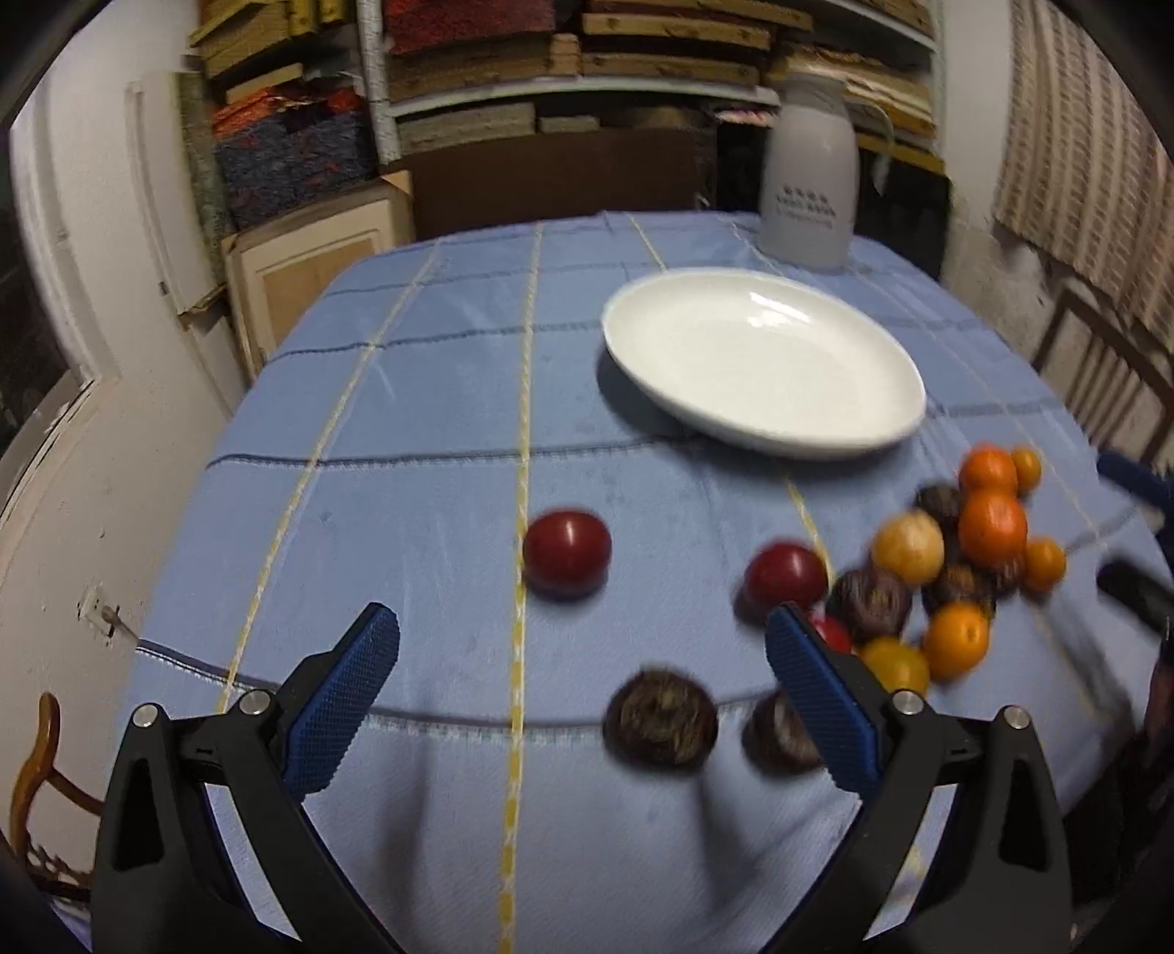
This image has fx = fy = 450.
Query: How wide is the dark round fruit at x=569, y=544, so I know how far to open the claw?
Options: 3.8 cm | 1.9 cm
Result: 3.8 cm
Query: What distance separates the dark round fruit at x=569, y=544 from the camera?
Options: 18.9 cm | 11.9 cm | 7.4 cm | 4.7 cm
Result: 18.9 cm
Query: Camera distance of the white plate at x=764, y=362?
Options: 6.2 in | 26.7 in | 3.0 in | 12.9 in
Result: 12.9 in
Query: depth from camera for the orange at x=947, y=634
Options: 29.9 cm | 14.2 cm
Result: 14.2 cm
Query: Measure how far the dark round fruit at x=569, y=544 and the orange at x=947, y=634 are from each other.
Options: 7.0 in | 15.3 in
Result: 7.0 in
